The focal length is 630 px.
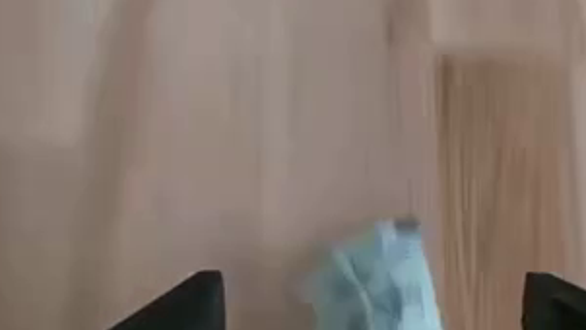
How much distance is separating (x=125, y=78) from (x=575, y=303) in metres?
0.12

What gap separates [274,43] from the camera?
0.17m

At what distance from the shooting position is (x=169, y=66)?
166mm

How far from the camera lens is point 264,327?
0.479 feet

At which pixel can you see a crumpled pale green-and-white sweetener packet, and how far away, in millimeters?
(373, 309), 147 millimeters

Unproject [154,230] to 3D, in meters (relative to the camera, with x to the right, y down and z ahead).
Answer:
(-0.033, 0.016, 0.152)

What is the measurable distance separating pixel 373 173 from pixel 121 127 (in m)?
0.06

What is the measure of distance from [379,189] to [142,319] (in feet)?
0.28

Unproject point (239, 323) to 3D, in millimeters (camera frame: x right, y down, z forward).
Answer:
(-12, 37, 146)

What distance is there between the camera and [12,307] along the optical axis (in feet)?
0.47

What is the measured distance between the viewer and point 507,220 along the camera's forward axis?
159 millimetres

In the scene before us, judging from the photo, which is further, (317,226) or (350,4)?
(350,4)

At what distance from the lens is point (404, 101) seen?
6.60 inches

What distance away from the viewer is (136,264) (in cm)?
14.9

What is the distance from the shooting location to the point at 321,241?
15.4 cm

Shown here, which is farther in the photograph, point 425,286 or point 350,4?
point 350,4

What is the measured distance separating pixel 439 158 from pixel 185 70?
0.07 metres
